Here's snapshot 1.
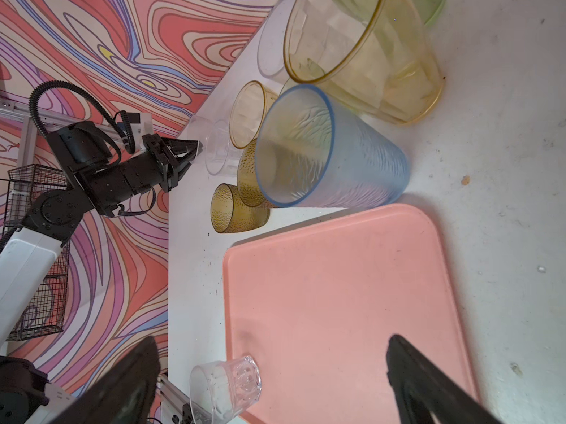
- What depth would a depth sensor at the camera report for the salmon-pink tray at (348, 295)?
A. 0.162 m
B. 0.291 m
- B
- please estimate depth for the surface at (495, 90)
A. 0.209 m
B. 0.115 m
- A
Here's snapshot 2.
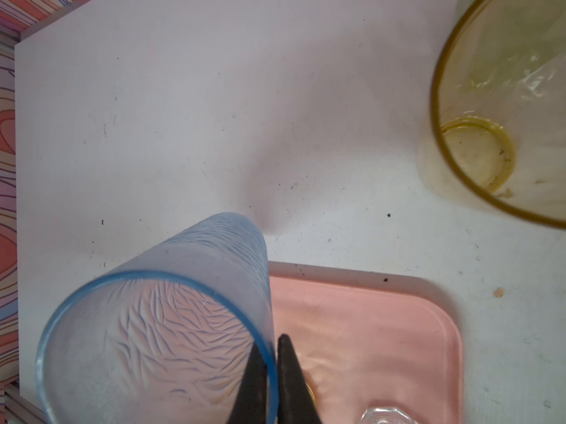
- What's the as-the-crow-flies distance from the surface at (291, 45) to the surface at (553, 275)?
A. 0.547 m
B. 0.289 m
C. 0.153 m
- B
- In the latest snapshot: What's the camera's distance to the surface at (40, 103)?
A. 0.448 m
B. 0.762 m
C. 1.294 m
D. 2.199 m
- A
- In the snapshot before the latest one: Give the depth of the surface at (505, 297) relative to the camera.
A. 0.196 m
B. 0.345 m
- A
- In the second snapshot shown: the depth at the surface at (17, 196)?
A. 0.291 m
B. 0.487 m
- B
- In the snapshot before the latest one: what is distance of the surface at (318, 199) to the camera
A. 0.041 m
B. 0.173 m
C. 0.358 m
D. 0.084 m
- B
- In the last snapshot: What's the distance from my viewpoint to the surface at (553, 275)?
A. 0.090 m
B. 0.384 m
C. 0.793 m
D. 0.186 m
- D
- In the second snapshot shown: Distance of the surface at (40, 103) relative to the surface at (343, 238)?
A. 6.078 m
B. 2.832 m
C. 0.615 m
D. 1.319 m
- C
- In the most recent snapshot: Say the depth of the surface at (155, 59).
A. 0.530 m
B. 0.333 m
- B
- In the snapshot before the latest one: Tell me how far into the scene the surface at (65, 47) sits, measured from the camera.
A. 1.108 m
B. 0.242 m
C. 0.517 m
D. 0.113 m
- C
